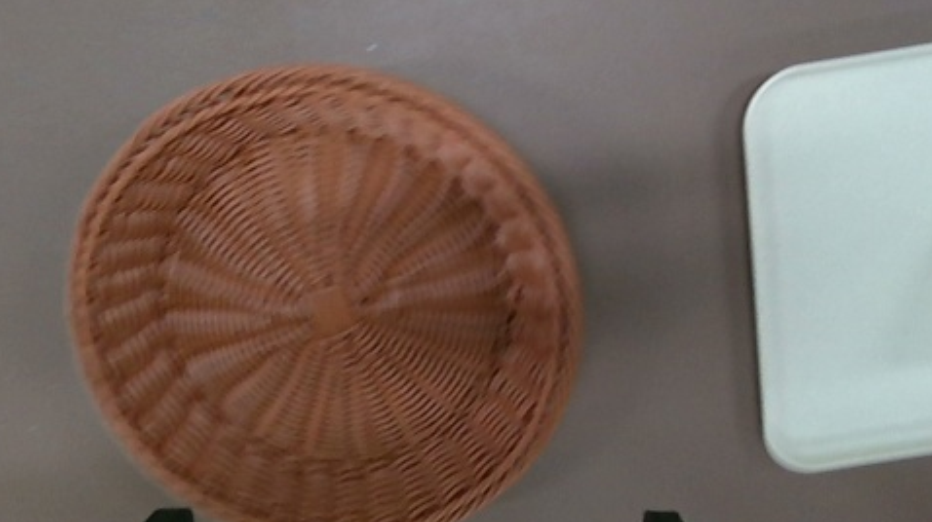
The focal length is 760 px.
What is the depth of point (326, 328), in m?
0.48
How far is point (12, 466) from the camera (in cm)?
52.0
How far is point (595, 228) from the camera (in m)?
0.47
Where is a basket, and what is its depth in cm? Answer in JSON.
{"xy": [326, 287], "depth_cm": 47.4}
